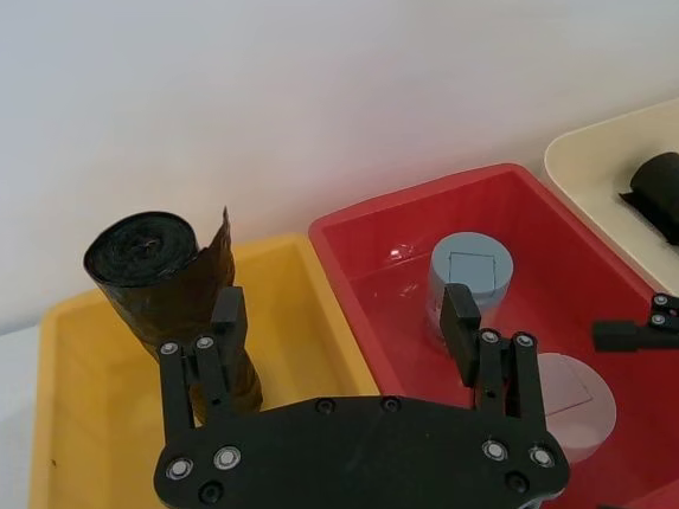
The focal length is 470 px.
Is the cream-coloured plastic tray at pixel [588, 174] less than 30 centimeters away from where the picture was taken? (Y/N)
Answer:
N
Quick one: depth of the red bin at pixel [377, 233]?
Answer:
37.7 centimeters
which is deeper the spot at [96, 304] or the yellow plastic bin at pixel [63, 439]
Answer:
the spot at [96, 304]
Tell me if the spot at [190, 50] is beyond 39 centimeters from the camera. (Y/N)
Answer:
N
